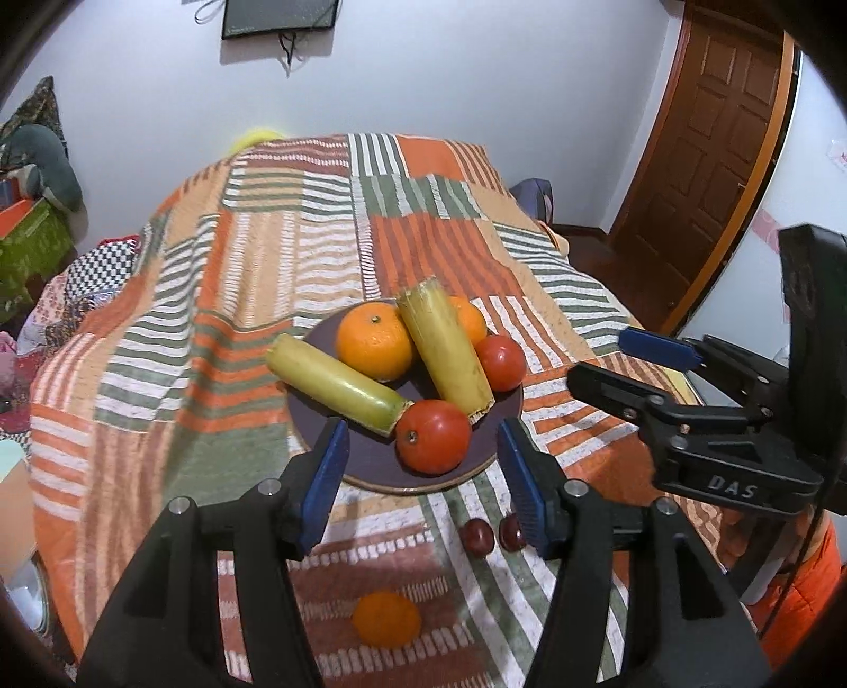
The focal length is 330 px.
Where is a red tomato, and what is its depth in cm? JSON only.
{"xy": [433, 433], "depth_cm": 19.2}
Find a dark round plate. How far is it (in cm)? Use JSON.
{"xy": [375, 467], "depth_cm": 21.1}
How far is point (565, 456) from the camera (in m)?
0.23
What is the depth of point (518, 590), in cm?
15.7
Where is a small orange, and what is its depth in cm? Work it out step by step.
Location: (371, 337)
Edges: (341, 321), (413, 357)
Apparent span = sqrt((413 - 341)**2 + (357 - 321)**2) = 80 px
Actual span ~ 6.2 cm
Distance = focal length * actual span / apparent span = 330 * 6.2 / 80 = 25.6 cm
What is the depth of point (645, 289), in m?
1.73
